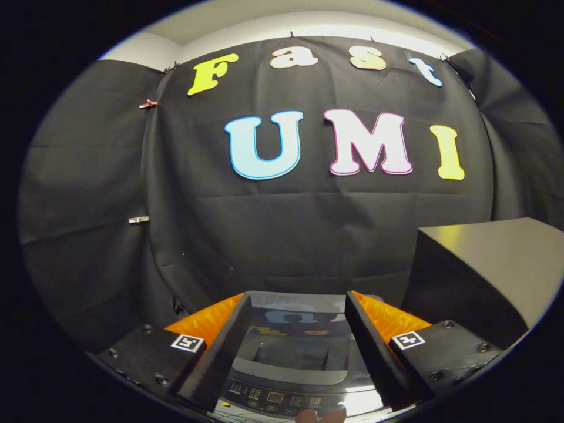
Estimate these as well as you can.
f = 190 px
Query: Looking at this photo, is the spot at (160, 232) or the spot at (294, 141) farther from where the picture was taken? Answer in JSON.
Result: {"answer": "spot at (160, 232)"}
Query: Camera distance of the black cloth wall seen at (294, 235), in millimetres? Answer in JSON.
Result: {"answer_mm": 747}
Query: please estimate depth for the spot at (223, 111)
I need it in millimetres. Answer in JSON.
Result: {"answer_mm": 733}
